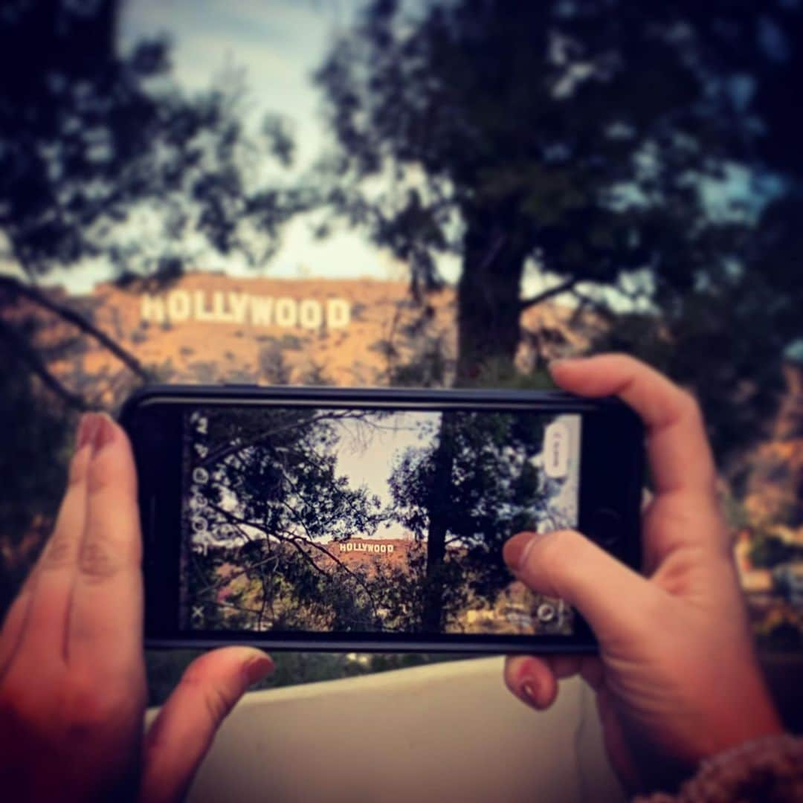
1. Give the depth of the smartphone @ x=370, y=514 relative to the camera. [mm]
Around 324 millimeters.
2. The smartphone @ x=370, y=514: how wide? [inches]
I'd put it at 2.7 inches.
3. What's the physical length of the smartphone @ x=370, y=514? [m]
around 0.132 meters
